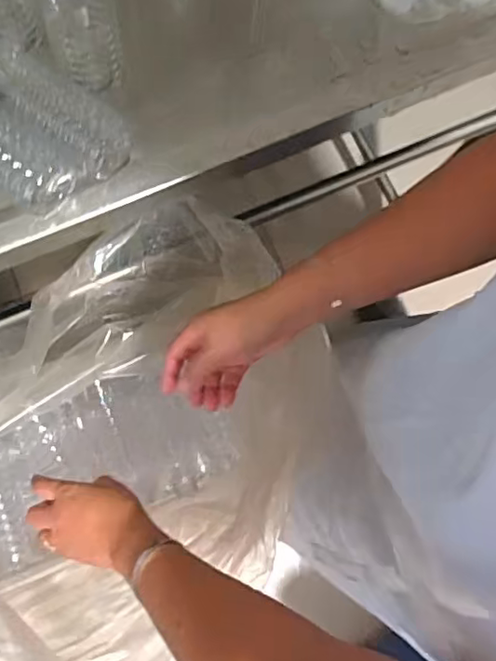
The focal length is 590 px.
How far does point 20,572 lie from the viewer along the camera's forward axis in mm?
654

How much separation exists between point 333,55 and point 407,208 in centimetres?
19.1

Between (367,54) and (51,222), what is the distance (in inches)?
12.62

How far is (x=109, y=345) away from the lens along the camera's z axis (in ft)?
2.174

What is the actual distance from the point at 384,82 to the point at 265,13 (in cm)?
13.6

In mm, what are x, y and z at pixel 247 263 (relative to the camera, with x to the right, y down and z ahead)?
(-7, -83, 688)

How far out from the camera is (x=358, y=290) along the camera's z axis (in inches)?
18.54

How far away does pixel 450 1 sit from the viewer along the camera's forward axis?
1.774 ft

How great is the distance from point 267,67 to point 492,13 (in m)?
0.210

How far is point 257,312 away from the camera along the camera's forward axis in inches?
18.96

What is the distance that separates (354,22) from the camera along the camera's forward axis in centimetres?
54.0

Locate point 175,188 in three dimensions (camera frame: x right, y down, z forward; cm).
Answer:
(-6.6, -12.6, 49.8)

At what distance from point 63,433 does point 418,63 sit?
0.531 m

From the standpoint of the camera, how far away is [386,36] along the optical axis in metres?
0.536

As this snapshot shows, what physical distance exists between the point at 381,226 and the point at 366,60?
187mm

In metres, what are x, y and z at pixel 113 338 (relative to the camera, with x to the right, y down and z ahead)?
(-0.159, 0.005, 0.663)

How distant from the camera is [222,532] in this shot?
1.975ft

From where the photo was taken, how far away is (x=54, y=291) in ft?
2.075
